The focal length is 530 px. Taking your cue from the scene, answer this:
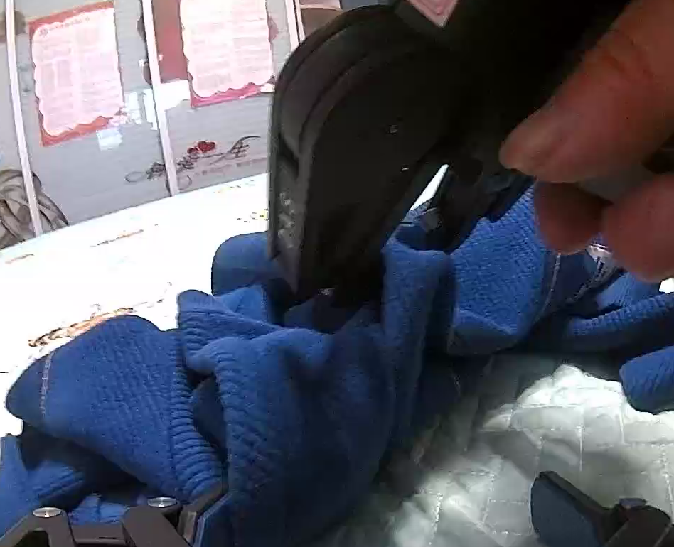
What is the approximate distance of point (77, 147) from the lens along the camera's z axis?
2.20 metres

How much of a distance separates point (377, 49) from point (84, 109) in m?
2.49

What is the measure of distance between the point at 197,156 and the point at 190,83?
1.161ft

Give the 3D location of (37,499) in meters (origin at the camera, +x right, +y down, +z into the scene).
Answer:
(-0.104, 0.071, 0.146)

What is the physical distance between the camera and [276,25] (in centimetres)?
237.0

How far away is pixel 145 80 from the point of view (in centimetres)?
224.1

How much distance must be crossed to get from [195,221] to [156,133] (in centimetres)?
163.2

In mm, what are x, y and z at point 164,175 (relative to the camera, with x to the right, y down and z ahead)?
(-806, -470, 2366)

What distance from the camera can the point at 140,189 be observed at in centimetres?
233.9

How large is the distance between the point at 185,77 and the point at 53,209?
85.1 centimetres

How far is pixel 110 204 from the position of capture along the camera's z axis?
2.31m

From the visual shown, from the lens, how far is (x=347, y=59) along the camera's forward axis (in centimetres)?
10.2

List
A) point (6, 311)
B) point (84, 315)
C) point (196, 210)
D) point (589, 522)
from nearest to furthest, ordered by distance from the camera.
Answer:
point (589, 522) < point (84, 315) < point (6, 311) < point (196, 210)

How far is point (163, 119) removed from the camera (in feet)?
7.56

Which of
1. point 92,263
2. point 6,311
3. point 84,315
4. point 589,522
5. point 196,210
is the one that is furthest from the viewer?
point 196,210

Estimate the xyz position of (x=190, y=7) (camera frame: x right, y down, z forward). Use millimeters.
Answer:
(-708, -1271, 2219)

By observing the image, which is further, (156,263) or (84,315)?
(156,263)

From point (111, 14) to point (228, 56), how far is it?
0.62 metres

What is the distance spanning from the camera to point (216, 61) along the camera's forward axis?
232.3 cm

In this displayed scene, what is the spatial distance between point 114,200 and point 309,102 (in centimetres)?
245.1

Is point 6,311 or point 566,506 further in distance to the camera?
point 6,311

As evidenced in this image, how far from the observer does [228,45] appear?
7.613 feet
